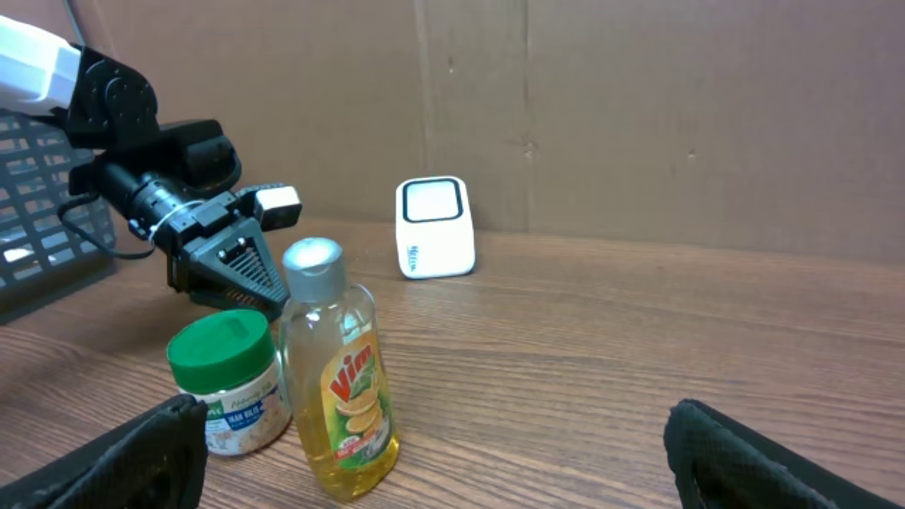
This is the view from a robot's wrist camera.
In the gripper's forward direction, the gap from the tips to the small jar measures 172 mm.
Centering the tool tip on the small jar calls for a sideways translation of 150 mm to the left.
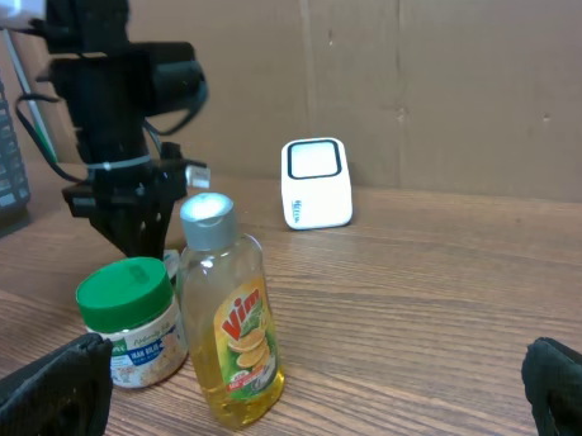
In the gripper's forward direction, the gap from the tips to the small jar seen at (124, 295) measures 172 mm.
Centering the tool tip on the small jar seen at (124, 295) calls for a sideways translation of 150 mm to the left.
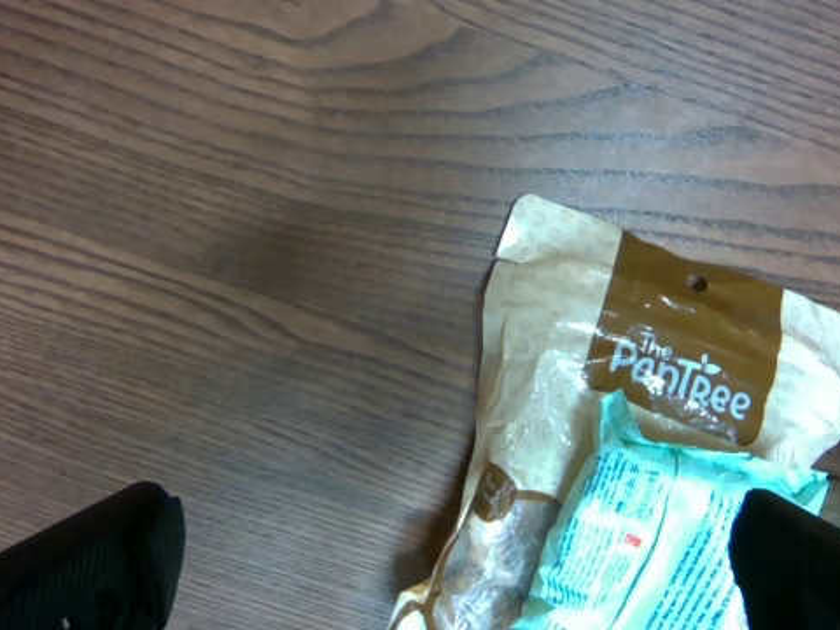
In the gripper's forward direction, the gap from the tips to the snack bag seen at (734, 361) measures 110 mm.
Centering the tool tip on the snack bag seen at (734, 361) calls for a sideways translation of 107 mm to the right.
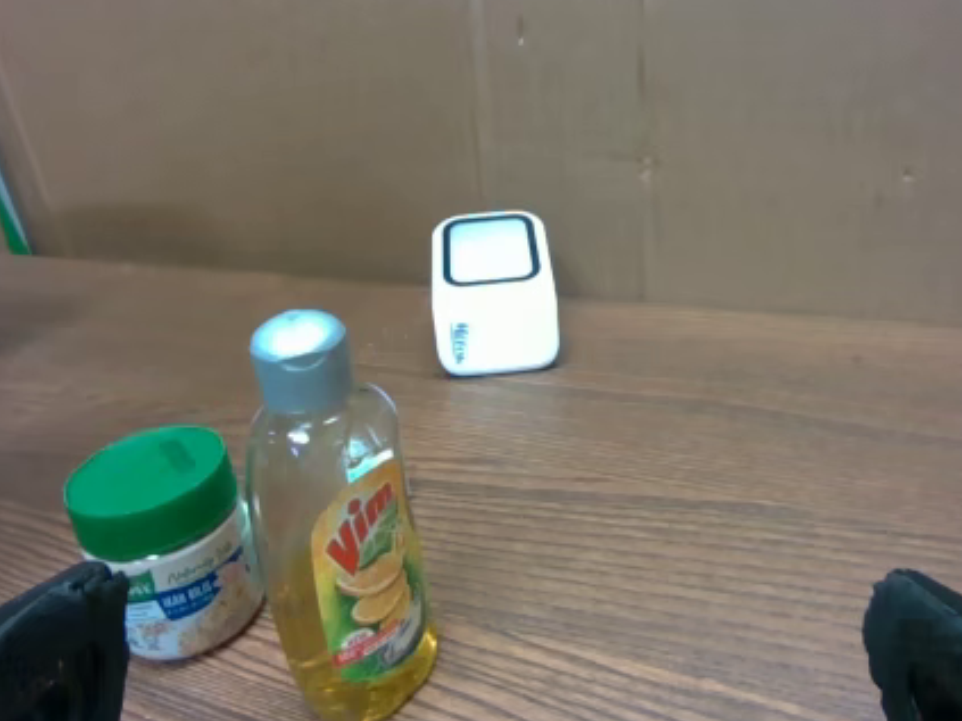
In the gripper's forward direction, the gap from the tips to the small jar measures 164 mm.
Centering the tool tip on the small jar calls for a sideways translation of 145 mm to the left.
